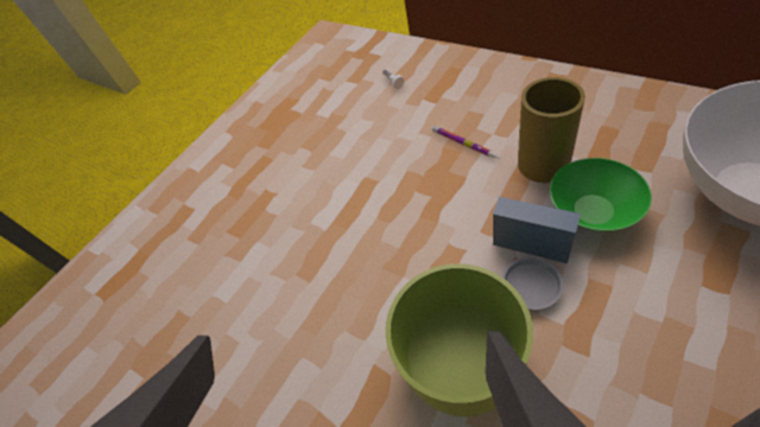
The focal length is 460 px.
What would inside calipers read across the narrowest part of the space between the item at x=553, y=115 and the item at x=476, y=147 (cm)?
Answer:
2.0
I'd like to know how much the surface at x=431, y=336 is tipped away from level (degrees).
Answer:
0
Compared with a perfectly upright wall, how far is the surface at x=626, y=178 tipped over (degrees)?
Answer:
37
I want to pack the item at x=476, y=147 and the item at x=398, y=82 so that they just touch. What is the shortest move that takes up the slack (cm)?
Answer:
10.3
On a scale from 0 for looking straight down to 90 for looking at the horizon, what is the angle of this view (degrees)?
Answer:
38
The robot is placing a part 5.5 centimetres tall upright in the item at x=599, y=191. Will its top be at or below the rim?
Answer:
nope
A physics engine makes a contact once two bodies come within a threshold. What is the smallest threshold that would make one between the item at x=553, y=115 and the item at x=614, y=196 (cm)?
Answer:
0.6
